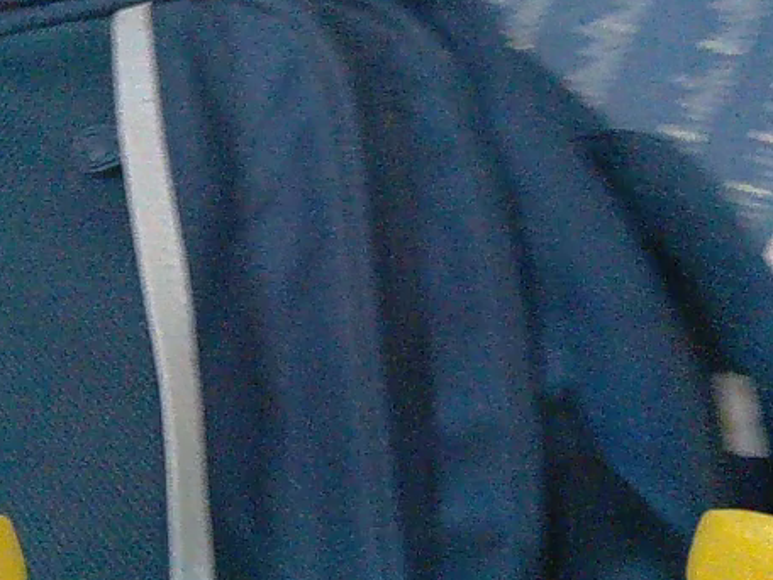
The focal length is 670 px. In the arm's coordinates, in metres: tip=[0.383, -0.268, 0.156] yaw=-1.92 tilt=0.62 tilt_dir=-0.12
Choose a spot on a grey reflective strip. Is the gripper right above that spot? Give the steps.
Grey reflective strip: pixel (148, 177)
Where the gripper would land: (394, 494)
Error right in the picture ≈ -0.055 m
Error up in the picture ≈ 0.073 m
Picture right, in the arm's axes = (cos(yaw), sin(yaw)) = (cos(-1.92), sin(-1.92)) = (-0.342, -0.940)
Picture up, in the arm's axes = (-sin(yaw), cos(yaw)) = (0.940, -0.342)
Move = error right × picture right + error up × picture up = -0.055 × (-0.342, -0.940) + 0.073 × (0.940, -0.342) = (0.087, 0.027) m
New position = tip + move = (0.383, -0.268) + (0.087, 0.027) = (0.470, -0.241) m
Distance to move = √(0.087² + 0.027²) = 0.091 m
Lined up (within 0.02 m)? 0.091 ≥ 0.02, so no
